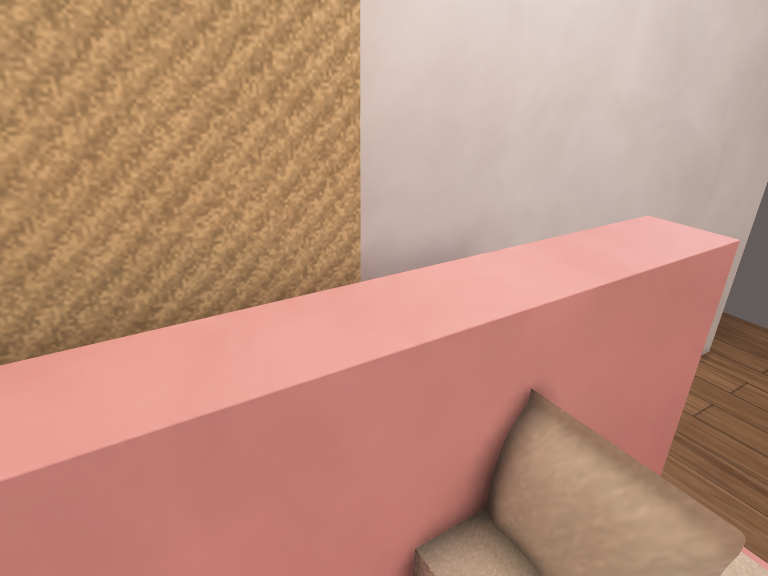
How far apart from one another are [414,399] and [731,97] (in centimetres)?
171.6

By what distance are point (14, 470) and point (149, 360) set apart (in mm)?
137

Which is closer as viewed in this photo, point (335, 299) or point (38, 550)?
point (38, 550)

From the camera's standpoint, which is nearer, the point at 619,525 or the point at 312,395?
the point at 312,395

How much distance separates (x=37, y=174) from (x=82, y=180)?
0.135ft

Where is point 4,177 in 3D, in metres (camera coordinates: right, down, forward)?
(-0.394, -0.115, 0.511)

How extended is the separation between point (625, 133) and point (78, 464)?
147.0 cm

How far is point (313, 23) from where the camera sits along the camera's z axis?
24.36 inches

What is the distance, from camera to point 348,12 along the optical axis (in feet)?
2.09

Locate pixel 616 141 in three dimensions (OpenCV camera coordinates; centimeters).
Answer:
(64.6, -40.7, 136.7)

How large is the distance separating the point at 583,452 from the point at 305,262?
1.472 feet

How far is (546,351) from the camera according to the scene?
0.61 meters

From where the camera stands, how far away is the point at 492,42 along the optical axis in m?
1.03

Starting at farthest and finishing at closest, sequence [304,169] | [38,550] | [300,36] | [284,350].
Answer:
[304,169], [300,36], [284,350], [38,550]

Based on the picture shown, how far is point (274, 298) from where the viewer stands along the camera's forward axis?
73.2 cm

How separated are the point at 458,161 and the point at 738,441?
5.032 feet

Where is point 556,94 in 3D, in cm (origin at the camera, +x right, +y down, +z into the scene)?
(41.3, -46.4, 117.9)

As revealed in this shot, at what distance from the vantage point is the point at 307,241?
2.385ft

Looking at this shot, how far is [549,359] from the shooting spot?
0.62 m

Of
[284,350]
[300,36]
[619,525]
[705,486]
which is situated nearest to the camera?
[284,350]

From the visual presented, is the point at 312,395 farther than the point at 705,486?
No

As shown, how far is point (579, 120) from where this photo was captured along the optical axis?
1255 mm

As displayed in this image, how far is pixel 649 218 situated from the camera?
0.90m
